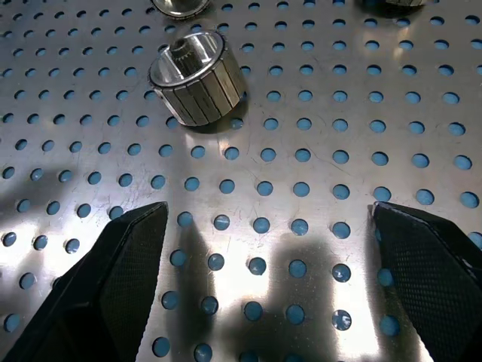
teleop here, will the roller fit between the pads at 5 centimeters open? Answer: Yes.
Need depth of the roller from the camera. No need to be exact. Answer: 11 centimeters.
